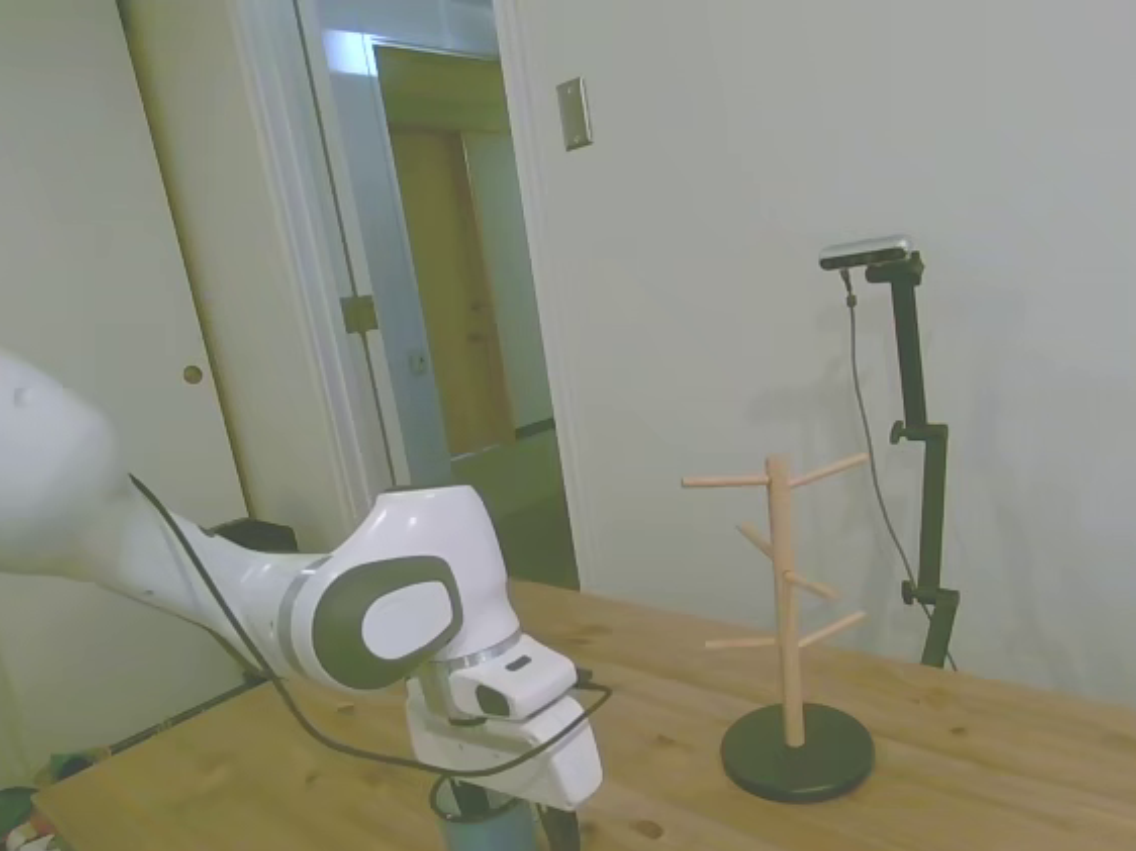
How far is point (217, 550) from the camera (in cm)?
56.9
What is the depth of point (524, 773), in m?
0.606
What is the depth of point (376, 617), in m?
0.521
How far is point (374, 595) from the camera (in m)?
0.519
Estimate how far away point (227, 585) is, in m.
0.574
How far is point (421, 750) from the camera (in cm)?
69.9
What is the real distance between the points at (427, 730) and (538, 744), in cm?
15.0
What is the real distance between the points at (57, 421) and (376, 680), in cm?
23.9
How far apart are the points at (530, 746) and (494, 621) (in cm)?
9.7
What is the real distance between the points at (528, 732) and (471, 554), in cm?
13.5
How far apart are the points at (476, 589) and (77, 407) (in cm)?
27.7
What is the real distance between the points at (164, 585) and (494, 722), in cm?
24.7
